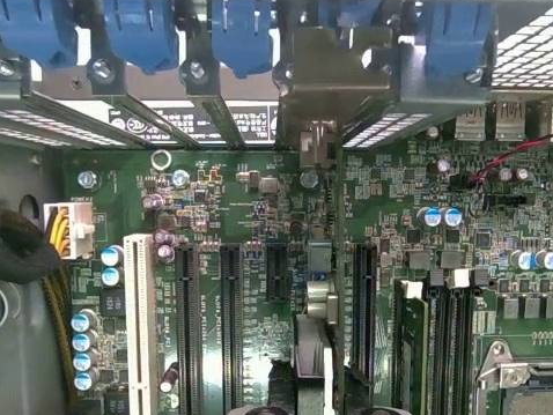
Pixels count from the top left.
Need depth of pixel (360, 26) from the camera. 96 millimeters
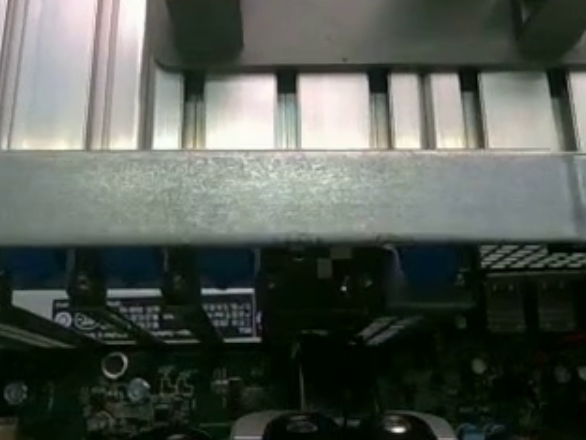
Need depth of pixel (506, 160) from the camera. 128 millimeters
